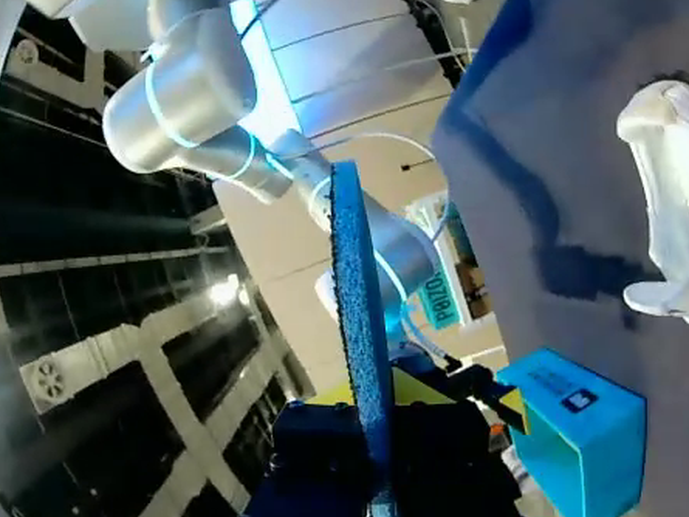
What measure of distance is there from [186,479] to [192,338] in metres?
2.411

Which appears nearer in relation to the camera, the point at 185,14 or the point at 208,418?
the point at 185,14

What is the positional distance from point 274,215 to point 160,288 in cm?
370.5

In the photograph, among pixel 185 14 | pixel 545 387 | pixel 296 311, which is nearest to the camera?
pixel 185 14

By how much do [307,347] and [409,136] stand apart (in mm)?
1720

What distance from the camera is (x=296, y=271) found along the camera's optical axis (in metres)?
2.301

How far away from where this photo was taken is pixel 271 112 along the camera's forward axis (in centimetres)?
172.6

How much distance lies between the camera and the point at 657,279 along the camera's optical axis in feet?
0.841

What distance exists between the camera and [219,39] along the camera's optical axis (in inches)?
10.91

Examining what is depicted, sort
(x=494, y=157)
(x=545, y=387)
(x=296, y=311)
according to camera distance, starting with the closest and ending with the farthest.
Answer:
1. (x=545, y=387)
2. (x=494, y=157)
3. (x=296, y=311)

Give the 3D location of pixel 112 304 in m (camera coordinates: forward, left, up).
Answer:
(3.683, 3.249, -0.658)

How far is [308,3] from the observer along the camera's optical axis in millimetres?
1951

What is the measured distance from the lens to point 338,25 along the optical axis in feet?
6.527

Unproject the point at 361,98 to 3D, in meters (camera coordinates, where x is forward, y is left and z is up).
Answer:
(2.019, -0.094, 1.077)

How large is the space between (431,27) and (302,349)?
2.663 metres

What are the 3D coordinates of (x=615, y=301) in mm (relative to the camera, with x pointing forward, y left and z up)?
(355, -392, -69)

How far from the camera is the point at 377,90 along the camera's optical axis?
2.011 m

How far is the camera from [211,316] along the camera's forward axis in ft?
19.213

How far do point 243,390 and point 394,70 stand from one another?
19.747 ft

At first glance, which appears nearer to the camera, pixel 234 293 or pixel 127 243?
pixel 127 243

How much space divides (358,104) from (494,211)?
1634 millimetres

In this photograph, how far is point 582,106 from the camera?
0.292m

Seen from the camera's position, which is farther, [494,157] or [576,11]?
[494,157]
